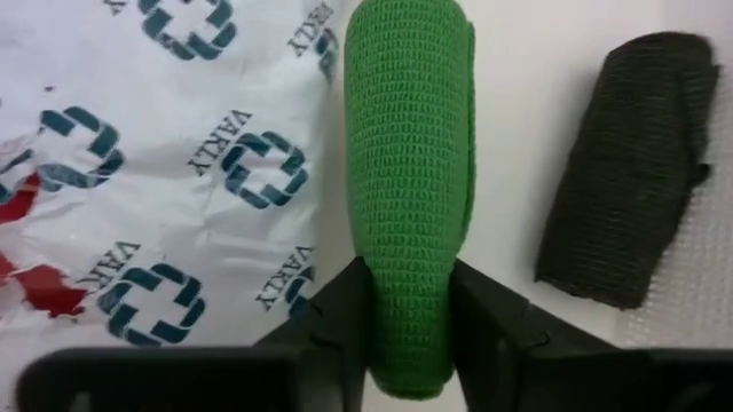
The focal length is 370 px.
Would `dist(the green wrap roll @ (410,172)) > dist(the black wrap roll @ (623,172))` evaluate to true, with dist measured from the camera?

no

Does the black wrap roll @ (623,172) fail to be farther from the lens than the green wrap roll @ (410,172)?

no

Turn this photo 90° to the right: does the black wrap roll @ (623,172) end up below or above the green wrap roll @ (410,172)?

below

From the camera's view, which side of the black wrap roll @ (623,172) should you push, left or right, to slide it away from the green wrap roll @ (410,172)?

left

